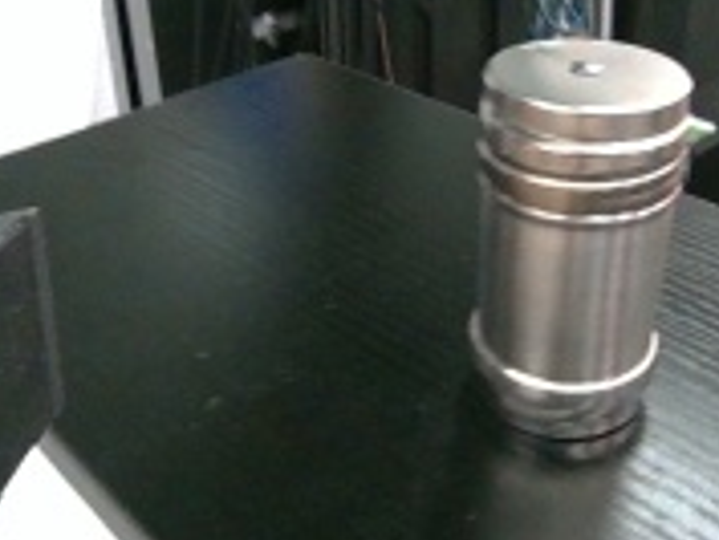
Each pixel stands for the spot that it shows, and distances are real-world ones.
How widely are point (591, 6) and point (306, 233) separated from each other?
221.1 cm

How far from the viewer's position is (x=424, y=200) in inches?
11.28

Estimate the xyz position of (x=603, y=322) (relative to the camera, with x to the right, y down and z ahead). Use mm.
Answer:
(50, 10, 179)

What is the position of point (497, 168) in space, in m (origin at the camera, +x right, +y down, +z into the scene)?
(0.027, -0.020, 0.171)

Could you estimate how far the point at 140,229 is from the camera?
0.28 metres

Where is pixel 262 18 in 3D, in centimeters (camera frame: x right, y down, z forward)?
(-23.4, -61.1, 209.8)

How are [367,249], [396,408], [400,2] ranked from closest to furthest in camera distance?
[396,408] → [367,249] → [400,2]

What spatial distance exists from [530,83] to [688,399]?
0.09m

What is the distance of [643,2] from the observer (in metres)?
2.28

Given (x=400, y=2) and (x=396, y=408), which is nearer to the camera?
(x=396, y=408)

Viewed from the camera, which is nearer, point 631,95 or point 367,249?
point 631,95

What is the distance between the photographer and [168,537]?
0.591 feet

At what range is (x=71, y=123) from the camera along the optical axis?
5.901 ft

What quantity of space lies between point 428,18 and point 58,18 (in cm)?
77.5

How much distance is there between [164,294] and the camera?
249mm

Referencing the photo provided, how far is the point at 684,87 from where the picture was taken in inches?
6.40

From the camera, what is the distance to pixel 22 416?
0.290 feet

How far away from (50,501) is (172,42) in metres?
1.67

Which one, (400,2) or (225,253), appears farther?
(400,2)

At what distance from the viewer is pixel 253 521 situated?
0.597ft

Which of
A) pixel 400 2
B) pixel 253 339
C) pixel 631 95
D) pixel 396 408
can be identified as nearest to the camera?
pixel 631 95

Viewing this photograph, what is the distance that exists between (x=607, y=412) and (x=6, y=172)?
0.742 feet

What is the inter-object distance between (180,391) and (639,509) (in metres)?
0.11
